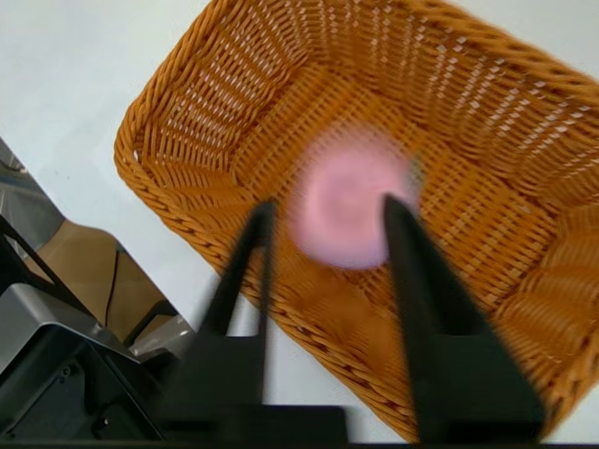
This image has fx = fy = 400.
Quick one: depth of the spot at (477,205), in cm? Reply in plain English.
The z-distance from the camera to the spot at (477,205) is 31.1 cm.

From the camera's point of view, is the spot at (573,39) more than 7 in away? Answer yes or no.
Yes

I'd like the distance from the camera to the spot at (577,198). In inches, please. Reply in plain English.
The depth of the spot at (577,198) is 10.9 in.

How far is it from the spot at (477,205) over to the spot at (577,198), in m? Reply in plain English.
Measured point to point, the spot at (477,205) and the spot at (577,198) are 0.063 m apart.

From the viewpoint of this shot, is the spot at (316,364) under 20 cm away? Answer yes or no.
No

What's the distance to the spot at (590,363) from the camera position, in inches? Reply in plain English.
The spot at (590,363) is at a depth of 7.4 in.

